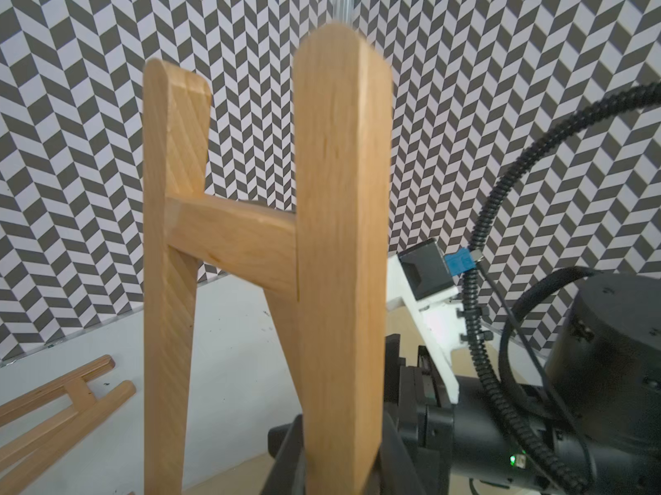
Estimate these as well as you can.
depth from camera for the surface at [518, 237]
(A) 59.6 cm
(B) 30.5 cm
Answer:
(A)
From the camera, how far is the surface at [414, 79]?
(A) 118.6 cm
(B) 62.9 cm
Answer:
(B)
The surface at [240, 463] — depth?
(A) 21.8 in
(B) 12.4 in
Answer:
(B)
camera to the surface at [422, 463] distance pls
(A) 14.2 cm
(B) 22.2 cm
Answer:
(A)
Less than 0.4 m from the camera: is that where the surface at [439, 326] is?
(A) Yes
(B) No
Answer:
(A)
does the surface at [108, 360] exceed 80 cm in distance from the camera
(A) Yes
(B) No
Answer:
(B)
